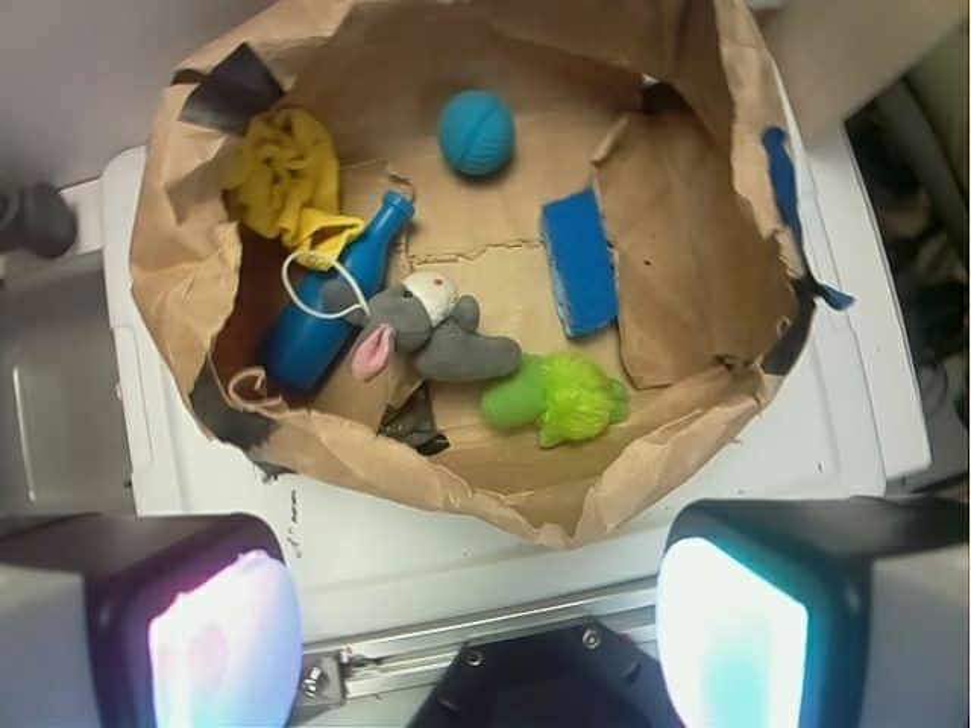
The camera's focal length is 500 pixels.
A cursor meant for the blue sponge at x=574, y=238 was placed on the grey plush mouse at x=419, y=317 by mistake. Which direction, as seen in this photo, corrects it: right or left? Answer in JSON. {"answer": "right"}
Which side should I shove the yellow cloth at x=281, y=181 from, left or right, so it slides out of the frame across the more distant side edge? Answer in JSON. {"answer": "left"}
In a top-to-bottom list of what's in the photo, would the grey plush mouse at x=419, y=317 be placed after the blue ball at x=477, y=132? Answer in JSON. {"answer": "yes"}
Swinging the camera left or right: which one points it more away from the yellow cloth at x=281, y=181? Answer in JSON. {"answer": "right"}
